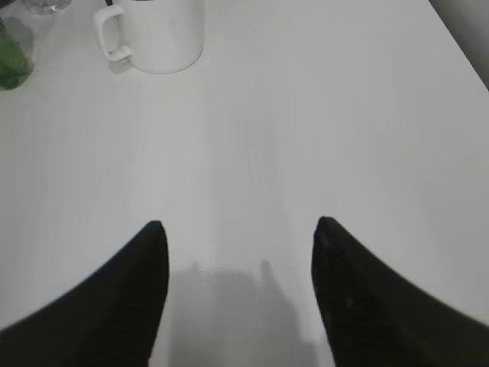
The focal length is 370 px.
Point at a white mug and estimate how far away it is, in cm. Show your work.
Location: (162, 30)
Edge pixels: (97, 37), (203, 37)
Span in the image = 203 - 97 = 106 px
True span: about 11.0 cm
Distance = focal length * true span / span in the image = 370 * 11.0 / 106 = 38.4 cm
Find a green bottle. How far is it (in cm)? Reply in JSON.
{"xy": [16, 68], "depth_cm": 38.2}
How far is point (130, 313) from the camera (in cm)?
8.5
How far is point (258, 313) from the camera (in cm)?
25.9
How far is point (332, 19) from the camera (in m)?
0.46
